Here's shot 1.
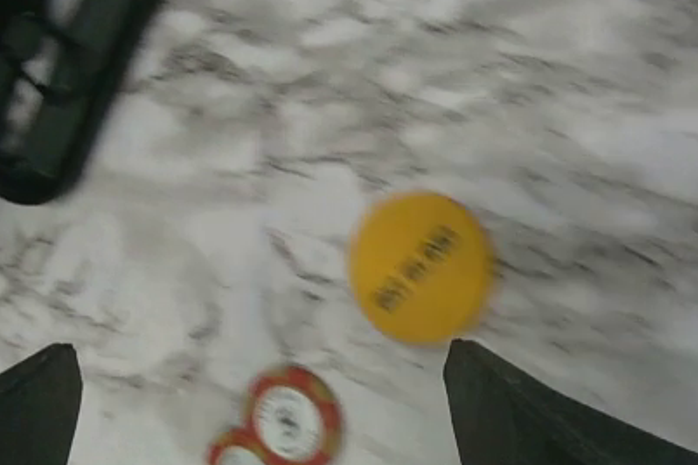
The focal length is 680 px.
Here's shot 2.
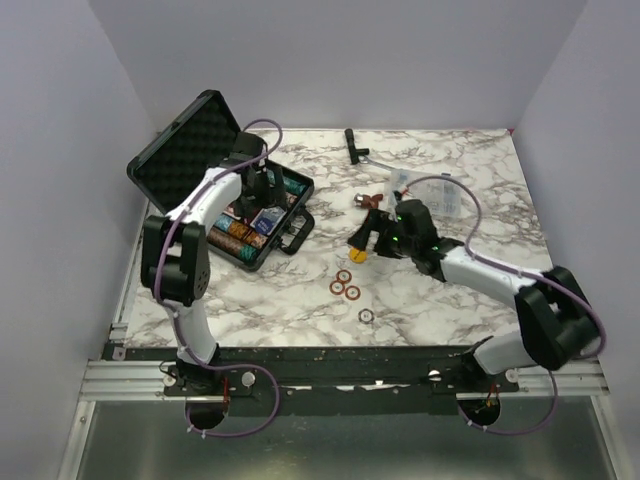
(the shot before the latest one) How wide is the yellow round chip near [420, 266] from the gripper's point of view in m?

0.048 m

